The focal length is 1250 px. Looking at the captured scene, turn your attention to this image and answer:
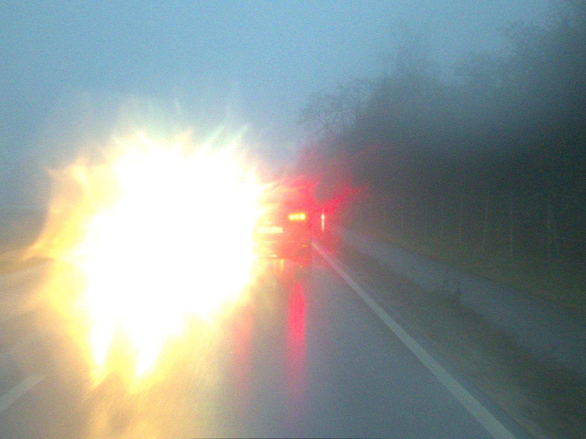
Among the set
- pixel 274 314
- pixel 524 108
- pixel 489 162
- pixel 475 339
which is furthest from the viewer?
pixel 489 162

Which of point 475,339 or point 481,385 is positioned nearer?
point 481,385

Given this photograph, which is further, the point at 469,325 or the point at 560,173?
the point at 560,173

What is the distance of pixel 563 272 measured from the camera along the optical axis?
2932 centimetres

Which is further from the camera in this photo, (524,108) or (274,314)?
(524,108)

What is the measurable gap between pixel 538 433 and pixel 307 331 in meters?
16.4

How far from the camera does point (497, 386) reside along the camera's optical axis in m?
10.6

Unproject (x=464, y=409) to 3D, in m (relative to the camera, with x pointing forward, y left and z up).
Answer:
(9.53, -1.30, -1.43)

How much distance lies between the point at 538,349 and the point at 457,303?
5.03 m

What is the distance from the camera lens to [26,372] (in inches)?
407

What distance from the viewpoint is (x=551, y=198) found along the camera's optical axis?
33478mm

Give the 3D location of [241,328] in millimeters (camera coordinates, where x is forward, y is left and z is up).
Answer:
(24675, 1015, -2133)

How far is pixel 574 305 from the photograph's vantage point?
2057cm

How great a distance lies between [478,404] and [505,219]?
30664 millimetres

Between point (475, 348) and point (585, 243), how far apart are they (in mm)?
19418

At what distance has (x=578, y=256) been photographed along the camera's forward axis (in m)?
31.5

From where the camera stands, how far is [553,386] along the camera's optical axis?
10662 mm

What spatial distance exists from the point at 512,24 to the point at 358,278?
75.2 feet

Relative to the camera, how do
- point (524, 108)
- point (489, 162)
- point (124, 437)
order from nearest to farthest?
point (124, 437), point (524, 108), point (489, 162)

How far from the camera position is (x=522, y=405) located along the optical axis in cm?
969

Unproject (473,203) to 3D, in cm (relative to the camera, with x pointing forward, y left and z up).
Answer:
(4607, -661, 57)

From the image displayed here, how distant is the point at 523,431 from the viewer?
8361 millimetres

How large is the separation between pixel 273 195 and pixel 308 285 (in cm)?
189
